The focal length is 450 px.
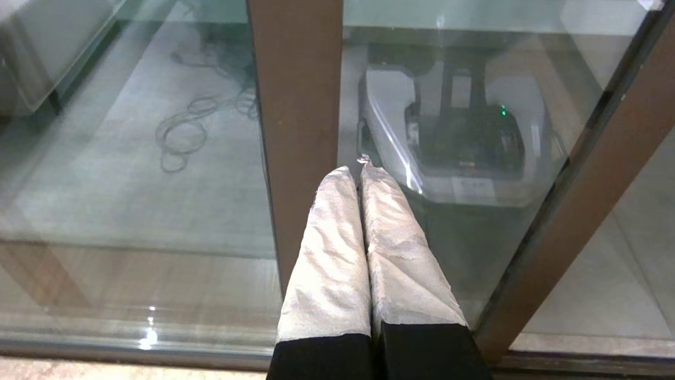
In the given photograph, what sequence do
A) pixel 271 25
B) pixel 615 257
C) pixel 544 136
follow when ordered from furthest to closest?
pixel 615 257, pixel 544 136, pixel 271 25

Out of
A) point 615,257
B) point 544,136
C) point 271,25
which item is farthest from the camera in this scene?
point 615,257

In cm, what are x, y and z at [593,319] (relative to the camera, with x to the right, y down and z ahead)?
(56.1, 28.5, 98.8)

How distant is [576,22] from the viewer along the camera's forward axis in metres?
0.435

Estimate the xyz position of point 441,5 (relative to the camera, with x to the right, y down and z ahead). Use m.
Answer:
(0.094, -0.168, 0.416)

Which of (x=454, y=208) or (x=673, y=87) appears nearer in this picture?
(x=673, y=87)

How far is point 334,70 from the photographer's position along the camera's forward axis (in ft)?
1.328

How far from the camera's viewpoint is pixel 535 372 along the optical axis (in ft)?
3.380

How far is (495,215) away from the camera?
0.664m

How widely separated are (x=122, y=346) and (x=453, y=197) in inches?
36.37

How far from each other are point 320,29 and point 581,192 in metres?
0.419

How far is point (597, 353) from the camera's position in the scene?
3.428ft

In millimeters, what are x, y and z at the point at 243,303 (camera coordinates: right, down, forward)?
(-197, 238, 917)

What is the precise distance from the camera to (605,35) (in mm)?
444

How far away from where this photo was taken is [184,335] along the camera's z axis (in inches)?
41.27

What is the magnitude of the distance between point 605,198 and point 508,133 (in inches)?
6.94

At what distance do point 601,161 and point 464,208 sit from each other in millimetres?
180

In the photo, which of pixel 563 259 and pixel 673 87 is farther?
pixel 563 259

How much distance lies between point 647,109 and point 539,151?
117 millimetres

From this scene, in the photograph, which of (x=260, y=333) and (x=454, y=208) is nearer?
(x=454, y=208)

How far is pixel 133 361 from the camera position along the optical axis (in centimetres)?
108.5

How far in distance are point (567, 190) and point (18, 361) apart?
132.3 centimetres

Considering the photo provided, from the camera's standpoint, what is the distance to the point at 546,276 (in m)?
0.748
